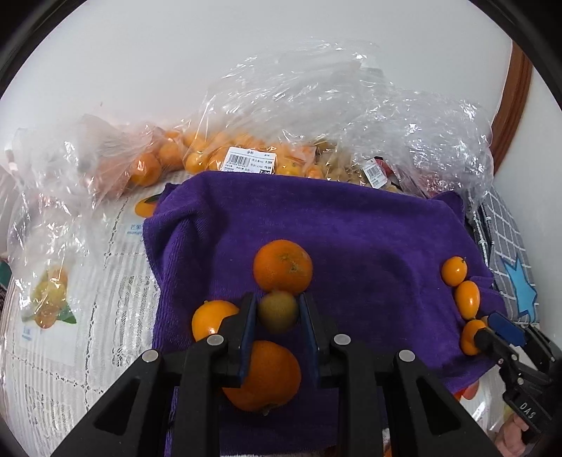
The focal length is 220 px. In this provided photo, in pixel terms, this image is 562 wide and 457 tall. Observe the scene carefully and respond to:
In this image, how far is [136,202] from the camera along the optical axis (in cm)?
19.8

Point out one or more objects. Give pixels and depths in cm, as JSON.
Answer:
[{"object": "smaller orange fruit", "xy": [210, 318], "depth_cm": 11.0}, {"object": "purple towel", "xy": [351, 239], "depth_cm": 20.7}, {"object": "round orange", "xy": [282, 266], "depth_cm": 13.9}, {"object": "small greenish-brown fruit", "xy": [277, 310], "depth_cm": 10.7}]

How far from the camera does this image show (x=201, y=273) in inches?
5.90

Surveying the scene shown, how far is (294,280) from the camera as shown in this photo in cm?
13.9

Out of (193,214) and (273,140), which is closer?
(193,214)

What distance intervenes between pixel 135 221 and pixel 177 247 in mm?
94

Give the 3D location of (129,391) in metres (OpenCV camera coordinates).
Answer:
(-0.050, 0.049, 0.047)

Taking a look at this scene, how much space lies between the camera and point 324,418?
10.2 cm

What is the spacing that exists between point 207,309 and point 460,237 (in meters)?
0.307

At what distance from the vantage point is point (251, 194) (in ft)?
0.646

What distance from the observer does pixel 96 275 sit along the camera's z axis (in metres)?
0.139

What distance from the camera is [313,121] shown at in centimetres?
24.8

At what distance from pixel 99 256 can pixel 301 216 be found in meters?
0.202

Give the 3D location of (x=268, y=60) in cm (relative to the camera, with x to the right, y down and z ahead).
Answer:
(-1.1, -22.5, 19.5)

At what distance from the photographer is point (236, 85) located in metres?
0.214

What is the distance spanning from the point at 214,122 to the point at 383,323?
27.6cm

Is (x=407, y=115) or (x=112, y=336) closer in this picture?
(x=112, y=336)
